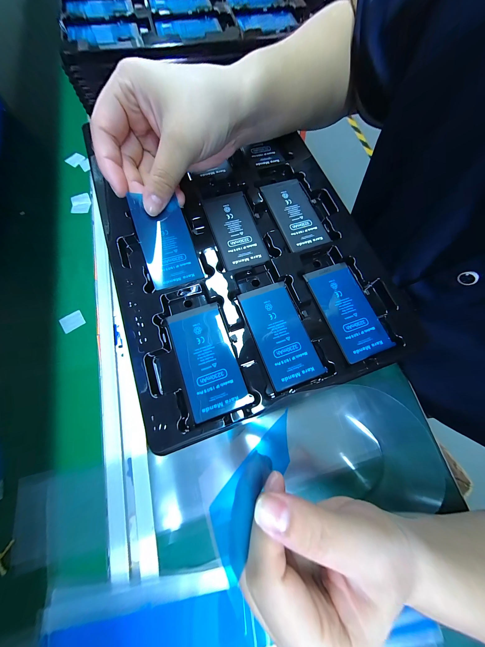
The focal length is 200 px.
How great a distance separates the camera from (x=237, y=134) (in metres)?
0.175

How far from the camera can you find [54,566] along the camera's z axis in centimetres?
17.6

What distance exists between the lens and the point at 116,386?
22.7 cm

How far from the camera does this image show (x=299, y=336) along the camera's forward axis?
0.169m

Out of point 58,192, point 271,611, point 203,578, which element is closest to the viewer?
point 271,611

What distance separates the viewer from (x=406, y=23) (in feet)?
0.529

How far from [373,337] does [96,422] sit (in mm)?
282

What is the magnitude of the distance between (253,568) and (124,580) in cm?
17.6

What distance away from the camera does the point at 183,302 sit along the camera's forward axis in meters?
0.177

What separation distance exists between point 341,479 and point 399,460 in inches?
2.59

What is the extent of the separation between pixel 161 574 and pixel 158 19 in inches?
24.87

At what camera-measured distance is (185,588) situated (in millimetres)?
172

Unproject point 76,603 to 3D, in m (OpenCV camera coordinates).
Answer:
(-0.135, 0.228, 0.167)

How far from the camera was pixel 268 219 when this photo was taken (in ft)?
0.689

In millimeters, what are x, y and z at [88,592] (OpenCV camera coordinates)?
(-128, 223, 170)

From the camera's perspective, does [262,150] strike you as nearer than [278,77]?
No

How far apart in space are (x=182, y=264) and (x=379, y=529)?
0.212 metres

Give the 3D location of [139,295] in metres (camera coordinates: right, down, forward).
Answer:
(-0.083, -0.023, 0.166)

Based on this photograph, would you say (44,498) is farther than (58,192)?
No

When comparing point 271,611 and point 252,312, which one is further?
point 252,312

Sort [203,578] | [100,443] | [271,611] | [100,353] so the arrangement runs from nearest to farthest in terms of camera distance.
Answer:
[271,611], [203,578], [100,443], [100,353]

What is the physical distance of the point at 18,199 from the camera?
1.081ft
